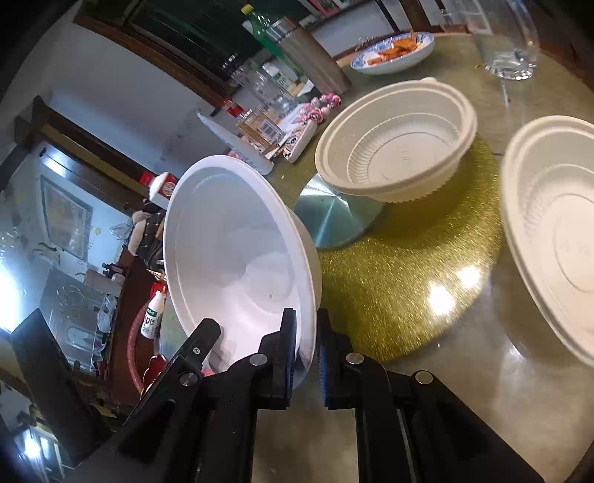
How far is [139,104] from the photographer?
1096mm

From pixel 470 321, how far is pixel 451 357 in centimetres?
3.0

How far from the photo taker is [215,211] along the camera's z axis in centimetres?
16.3

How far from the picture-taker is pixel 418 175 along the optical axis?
0.391 ft

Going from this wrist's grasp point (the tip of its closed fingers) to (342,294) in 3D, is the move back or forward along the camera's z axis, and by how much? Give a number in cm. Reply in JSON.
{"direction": "forward", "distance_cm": 5.8}

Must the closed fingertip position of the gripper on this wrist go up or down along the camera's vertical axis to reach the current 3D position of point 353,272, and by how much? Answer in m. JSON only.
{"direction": "up", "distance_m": 0.022}

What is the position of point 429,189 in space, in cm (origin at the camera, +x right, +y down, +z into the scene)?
(9.3, -4.9, 14.5)

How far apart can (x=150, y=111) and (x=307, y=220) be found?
1821mm

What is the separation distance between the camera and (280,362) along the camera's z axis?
0.266ft

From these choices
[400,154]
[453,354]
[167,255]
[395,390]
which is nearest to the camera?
[395,390]

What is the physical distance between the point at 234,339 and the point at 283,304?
5.2 centimetres

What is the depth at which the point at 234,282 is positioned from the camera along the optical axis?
0.608 ft

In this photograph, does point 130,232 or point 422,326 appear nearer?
point 422,326

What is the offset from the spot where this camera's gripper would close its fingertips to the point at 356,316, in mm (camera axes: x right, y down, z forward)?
(40, 11, 43)

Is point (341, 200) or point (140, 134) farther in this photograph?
point (140, 134)

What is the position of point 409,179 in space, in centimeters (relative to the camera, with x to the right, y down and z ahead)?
(6.5, -4.6, 12.3)

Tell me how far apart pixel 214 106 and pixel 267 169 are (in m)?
1.376

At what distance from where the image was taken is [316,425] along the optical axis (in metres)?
0.166

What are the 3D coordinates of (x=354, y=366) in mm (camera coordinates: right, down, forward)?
(19, 41, 76)

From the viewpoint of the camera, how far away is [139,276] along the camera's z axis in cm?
113.4

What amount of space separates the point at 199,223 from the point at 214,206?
0.020 metres

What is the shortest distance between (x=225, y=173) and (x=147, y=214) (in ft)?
2.156

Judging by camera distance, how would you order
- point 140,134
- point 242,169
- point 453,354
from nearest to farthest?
point 242,169
point 453,354
point 140,134

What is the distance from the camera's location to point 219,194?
15.1 cm

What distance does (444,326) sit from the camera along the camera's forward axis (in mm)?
125

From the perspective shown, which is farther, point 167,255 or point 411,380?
point 167,255

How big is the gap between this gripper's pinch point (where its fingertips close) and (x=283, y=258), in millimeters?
49
